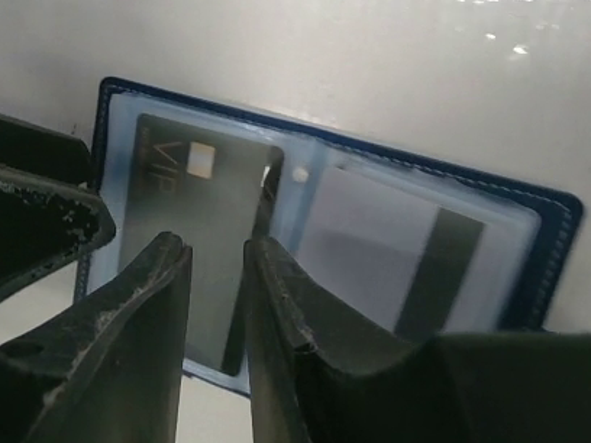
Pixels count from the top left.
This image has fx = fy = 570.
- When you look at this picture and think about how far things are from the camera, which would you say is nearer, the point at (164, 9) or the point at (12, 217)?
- the point at (12, 217)
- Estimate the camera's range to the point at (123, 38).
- 192 mm
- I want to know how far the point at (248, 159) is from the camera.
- 181 mm
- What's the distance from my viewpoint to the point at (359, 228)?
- 170 mm
